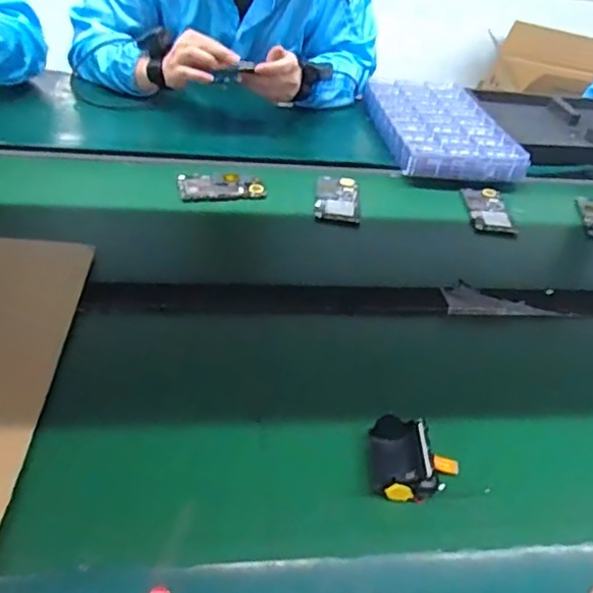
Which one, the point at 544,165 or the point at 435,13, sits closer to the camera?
the point at 544,165

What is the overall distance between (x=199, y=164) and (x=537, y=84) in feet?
5.856

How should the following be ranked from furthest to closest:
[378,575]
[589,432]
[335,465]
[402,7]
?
[402,7]
[589,432]
[335,465]
[378,575]

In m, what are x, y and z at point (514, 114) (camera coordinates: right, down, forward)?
(0.437, -0.365, 1.207)

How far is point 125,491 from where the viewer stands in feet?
1.662

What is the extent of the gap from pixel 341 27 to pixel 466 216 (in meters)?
0.508

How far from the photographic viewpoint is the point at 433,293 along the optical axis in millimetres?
743

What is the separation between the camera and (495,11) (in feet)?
7.019

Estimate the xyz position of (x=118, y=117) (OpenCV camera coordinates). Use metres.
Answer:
(-0.331, -0.333, 1.118)

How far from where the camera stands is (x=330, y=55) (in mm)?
1156

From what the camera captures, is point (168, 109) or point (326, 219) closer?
point (326, 219)

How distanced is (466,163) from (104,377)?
0.645 m

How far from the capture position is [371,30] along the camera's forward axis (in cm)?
118.8

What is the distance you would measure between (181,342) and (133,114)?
0.620 metres

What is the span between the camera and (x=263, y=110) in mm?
1153

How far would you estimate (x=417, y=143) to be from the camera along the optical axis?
97.2 cm

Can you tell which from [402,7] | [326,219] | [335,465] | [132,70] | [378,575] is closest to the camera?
[378,575]

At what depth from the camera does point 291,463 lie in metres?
0.526

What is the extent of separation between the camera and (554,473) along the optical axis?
57.2 cm

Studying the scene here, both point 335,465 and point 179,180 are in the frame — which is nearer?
point 335,465

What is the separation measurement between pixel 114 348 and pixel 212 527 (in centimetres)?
23.7

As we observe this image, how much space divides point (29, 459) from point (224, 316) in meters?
0.260

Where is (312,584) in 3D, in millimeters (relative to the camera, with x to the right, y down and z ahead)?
(12, 214, 447)
